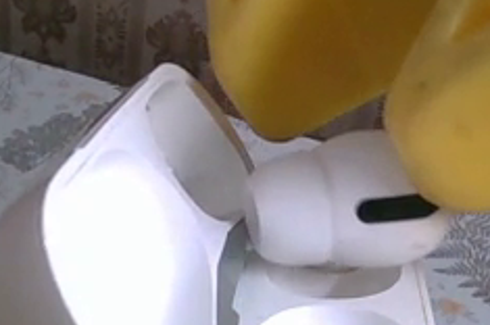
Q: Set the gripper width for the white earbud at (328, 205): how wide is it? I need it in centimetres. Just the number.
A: 1.8
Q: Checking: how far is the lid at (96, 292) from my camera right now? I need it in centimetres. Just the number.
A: 5.7
